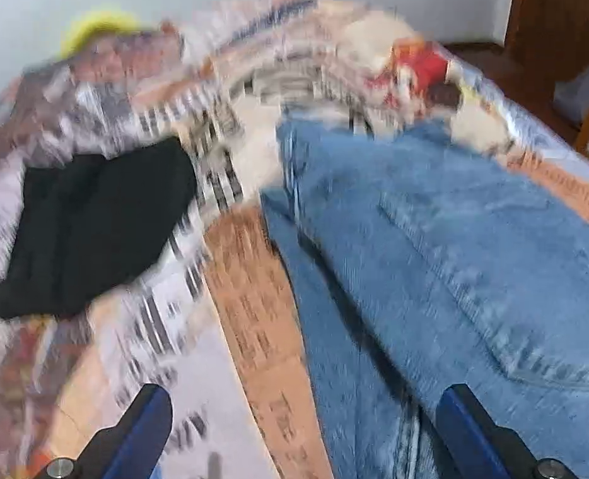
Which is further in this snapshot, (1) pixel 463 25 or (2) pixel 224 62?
(1) pixel 463 25

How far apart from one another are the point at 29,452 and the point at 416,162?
0.37 meters

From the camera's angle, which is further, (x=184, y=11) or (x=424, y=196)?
(x=184, y=11)

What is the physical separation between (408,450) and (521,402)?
49 mm

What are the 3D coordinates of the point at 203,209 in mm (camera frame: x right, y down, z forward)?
(-76, -26, 319)

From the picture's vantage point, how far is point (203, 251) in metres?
0.29

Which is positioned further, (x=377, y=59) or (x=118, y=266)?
(x=377, y=59)

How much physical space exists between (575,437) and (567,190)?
350 millimetres

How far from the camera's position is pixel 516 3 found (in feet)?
5.38

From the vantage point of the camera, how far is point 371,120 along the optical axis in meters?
0.38

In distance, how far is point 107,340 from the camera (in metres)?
0.30

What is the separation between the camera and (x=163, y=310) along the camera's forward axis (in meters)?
0.28

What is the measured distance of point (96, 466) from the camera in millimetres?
65

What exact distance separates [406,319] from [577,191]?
34.4 centimetres

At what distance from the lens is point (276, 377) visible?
181mm

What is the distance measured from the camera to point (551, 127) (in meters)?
1.39

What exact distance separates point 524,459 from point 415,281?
0.10 meters

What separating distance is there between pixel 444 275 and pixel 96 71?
0.65 metres

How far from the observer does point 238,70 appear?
55.7cm

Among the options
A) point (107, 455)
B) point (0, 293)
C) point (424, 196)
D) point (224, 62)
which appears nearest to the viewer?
point (107, 455)

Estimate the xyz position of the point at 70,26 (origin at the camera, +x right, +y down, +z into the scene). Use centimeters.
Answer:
(-78.1, -77.5, 104.9)

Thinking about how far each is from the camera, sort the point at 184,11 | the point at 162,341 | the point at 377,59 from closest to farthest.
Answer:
the point at 162,341 → the point at 377,59 → the point at 184,11

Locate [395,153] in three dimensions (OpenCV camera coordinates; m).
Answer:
(0.062, -0.055, 0.231)
